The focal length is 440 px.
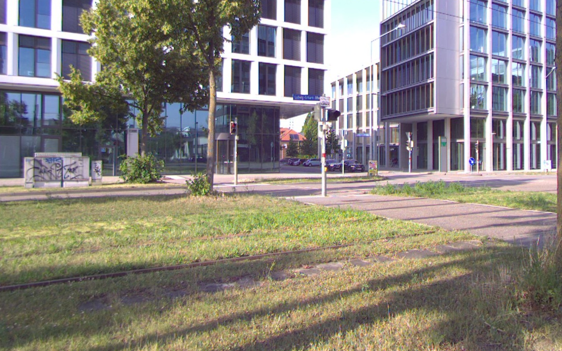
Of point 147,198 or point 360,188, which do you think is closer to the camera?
point 147,198

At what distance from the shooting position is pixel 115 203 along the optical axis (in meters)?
11.8

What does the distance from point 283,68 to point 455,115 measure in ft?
92.5

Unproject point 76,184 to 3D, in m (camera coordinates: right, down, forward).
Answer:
(-8.98, 0.37, 19.79)

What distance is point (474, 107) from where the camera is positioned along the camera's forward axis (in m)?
54.2

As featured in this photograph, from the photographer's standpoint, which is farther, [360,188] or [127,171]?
[127,171]

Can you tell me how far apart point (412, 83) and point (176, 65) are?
134ft

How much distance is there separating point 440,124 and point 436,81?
10.7 metres

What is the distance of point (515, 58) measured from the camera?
57783 millimetres

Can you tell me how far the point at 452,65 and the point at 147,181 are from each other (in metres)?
44.0

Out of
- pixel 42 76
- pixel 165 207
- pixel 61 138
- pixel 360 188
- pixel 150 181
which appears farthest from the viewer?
pixel 61 138

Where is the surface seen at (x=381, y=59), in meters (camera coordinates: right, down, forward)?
(15.17, -16.86, 65.25)

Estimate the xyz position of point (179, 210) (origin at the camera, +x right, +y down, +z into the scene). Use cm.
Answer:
(-228, 76, 1010)

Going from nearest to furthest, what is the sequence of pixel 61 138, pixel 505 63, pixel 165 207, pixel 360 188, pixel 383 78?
1. pixel 165 207
2. pixel 360 188
3. pixel 61 138
4. pixel 505 63
5. pixel 383 78

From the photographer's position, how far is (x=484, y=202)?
38.4 feet

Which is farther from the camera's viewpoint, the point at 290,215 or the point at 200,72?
the point at 200,72

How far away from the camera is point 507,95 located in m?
56.9

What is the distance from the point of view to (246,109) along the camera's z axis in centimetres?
4201

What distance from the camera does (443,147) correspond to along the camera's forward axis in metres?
51.8

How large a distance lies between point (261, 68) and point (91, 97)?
21.9m

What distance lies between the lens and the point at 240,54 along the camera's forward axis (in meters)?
39.1

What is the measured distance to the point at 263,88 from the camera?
134ft

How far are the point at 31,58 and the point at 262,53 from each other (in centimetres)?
1844
